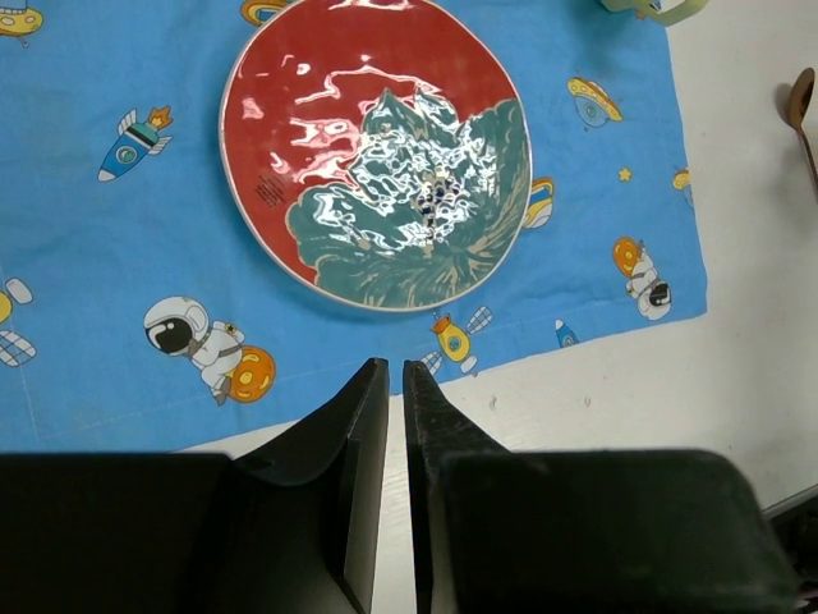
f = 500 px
Input: Fingertips to the cloth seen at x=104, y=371: how far, in metres? Format: JSON
Output: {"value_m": 0.225}
Input: gripper has to go right for the plate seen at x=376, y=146? Format: JSON
Output: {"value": false}
Input: Robot, how far forward along the gripper's pointing direction is the plate from your fingertips, in metres? Format: JSON
Output: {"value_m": 0.223}
